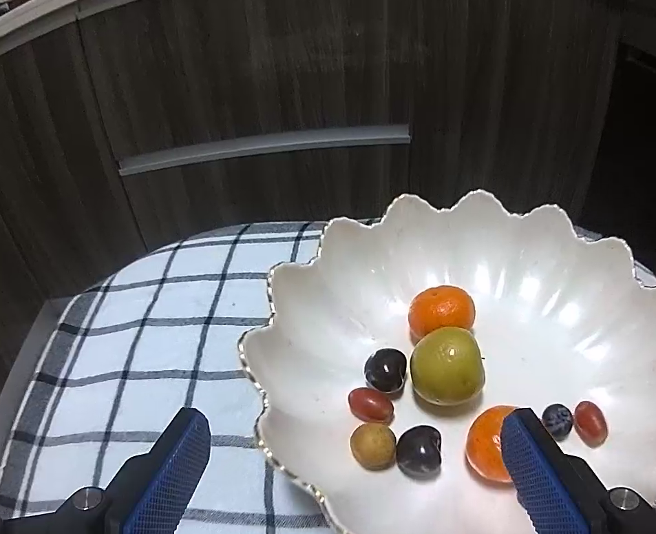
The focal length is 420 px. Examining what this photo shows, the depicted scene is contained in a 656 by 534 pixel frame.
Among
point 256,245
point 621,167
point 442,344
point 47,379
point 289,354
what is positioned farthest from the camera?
point 621,167

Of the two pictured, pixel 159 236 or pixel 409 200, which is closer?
pixel 409 200

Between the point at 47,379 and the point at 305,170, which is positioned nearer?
the point at 47,379

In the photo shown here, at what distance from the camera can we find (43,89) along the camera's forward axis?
2.129 ft

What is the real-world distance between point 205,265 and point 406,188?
0.554 metres

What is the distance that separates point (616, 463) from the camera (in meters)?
0.188

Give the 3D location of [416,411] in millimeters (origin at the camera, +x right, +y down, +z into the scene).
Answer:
(56, 91, 251)

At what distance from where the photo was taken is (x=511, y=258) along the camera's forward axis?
316mm

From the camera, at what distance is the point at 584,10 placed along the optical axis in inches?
22.89

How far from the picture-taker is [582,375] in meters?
0.252

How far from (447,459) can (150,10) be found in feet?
2.539

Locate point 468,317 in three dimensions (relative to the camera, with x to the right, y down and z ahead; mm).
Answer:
(94, 33, 271)

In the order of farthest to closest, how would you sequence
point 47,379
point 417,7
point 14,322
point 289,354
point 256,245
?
1. point 14,322
2. point 417,7
3. point 256,245
4. point 47,379
5. point 289,354

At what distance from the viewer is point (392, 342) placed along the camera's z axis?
30.0cm

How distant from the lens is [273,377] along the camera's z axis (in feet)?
0.764

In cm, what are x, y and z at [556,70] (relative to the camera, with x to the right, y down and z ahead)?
(43.1, -39.0, 66.9)

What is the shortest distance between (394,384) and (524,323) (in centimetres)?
12.1

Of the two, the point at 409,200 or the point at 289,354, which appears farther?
the point at 409,200

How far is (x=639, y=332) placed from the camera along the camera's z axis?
0.232 meters

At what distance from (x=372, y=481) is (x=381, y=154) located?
0.678m

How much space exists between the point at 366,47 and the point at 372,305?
1.778ft

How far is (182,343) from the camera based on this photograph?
31.8 cm

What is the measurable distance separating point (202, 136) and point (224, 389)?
0.607m
